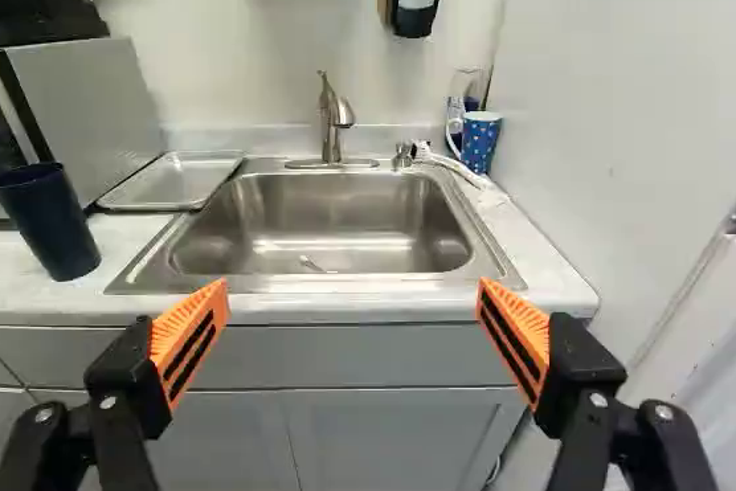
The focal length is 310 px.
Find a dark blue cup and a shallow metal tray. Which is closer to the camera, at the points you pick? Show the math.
Dark blue cup: at (46, 223), depth ≈ 41.2 cm
Shallow metal tray: at (171, 181), depth ≈ 74.9 cm
Compare the depths: 41.2 < 74.9
Closer to the camera: dark blue cup
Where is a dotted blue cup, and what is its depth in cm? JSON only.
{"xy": [481, 142], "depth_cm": 71.3}
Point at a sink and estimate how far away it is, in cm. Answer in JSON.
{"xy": [324, 223], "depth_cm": 83.0}
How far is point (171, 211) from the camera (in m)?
0.632
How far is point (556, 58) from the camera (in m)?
0.517
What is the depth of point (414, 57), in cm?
79.2
